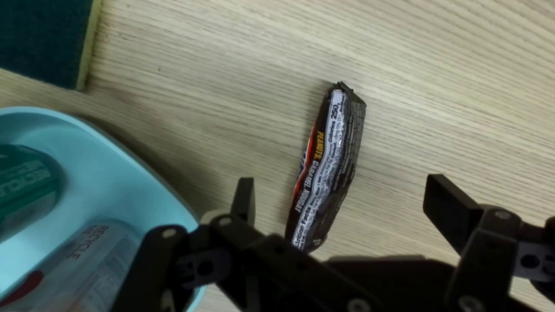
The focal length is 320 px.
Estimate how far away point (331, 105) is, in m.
0.192
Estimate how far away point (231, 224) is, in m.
0.115
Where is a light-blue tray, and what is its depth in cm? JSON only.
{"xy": [117, 164], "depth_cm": 22.2}
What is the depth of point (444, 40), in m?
0.209
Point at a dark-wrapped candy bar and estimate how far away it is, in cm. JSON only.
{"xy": [325, 173], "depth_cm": 20.3}
